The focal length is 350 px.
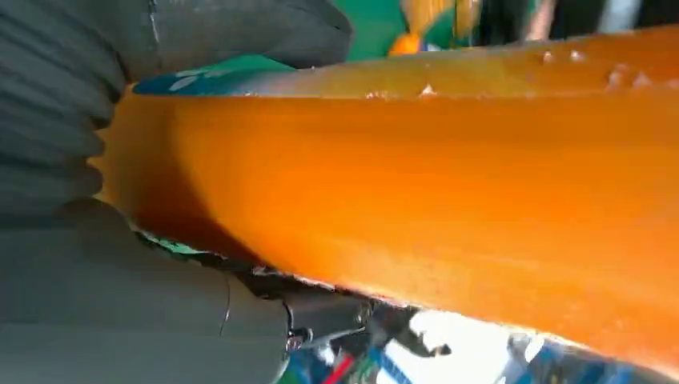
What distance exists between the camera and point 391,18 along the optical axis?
0.45 metres

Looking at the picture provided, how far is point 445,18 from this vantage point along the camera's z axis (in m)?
0.55

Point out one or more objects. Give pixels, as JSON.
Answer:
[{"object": "bottle", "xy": [447, 184]}]

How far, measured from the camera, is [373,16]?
0.42m
